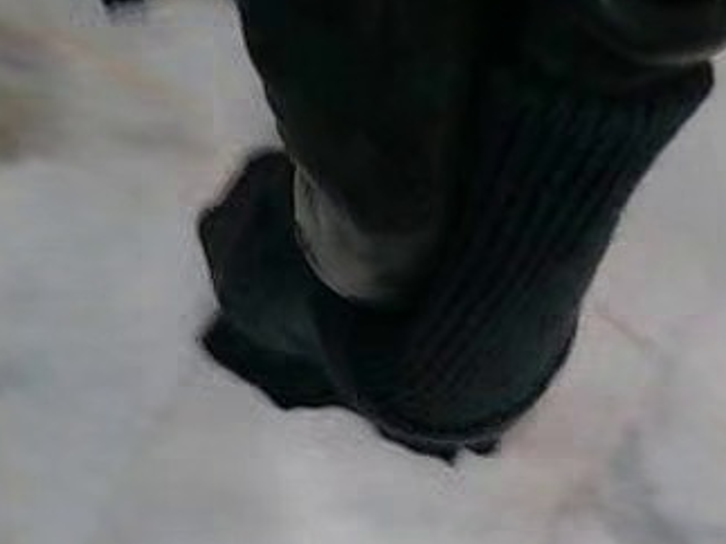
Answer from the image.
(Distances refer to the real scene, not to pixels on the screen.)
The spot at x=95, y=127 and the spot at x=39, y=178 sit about 0.056 meters from each other.
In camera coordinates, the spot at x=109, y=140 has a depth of 0.690 meters.
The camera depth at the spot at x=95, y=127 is 0.694 meters.
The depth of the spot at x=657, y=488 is 0.617 meters.
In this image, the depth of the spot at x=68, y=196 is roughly 0.686 meters.
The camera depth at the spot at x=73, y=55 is 0.714 meters.
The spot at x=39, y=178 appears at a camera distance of 0.693 meters.
